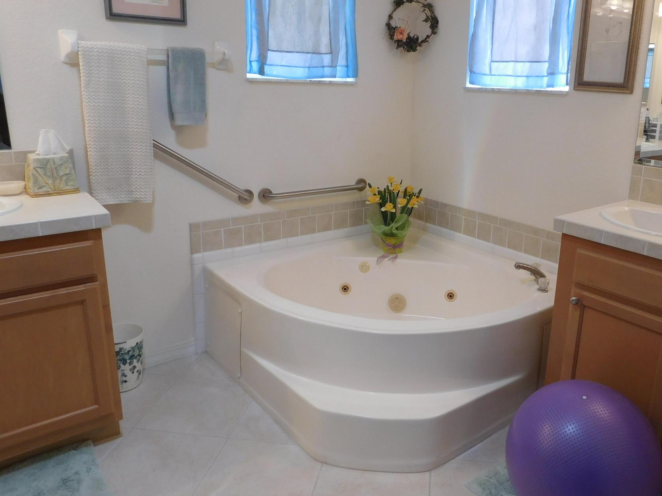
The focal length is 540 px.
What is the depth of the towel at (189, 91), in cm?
239.5
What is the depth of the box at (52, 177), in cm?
210.9
